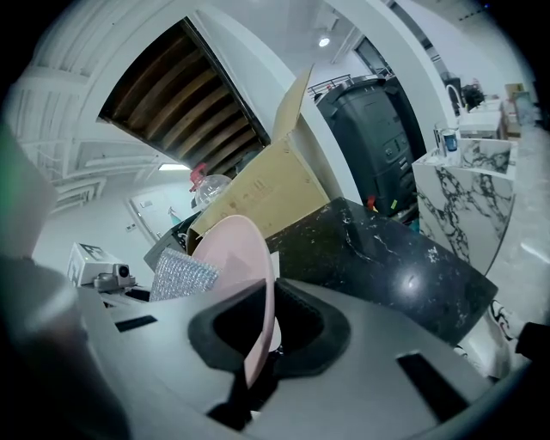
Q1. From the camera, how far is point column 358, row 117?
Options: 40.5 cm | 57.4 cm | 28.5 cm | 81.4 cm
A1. 57.4 cm

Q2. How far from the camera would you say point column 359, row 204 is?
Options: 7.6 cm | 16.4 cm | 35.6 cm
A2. 35.6 cm

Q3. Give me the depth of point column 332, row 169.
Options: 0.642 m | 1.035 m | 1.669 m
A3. 0.642 m

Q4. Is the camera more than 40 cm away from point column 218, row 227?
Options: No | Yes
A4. No

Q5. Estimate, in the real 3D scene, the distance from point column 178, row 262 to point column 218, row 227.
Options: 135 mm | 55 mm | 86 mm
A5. 86 mm

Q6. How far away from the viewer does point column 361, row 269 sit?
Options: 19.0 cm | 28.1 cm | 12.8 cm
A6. 19.0 cm

